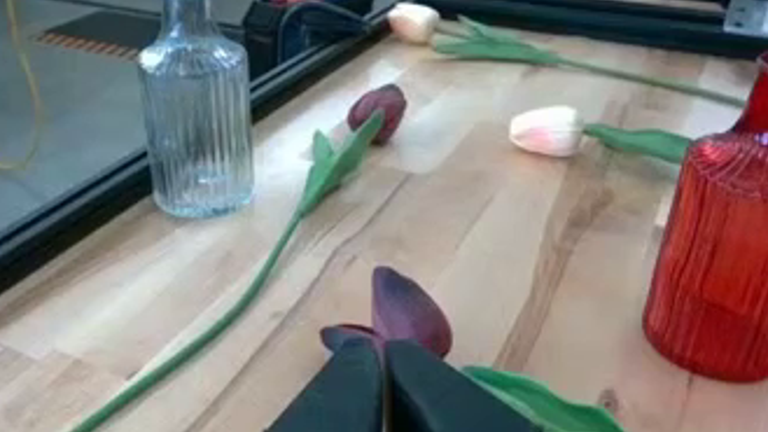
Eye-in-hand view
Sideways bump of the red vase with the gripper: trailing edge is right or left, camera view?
left
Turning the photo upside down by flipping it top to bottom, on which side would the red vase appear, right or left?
right
